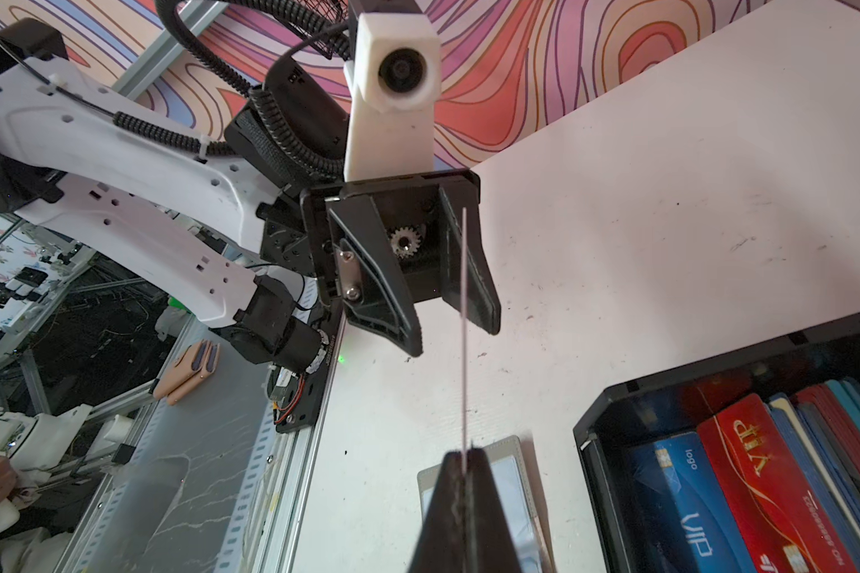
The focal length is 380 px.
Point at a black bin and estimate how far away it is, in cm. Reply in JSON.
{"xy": [652, 407], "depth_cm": 24.9}
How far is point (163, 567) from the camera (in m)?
0.480
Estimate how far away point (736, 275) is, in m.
0.321
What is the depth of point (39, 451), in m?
0.771
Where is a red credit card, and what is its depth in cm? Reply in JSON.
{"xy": [798, 554], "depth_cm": 20.1}
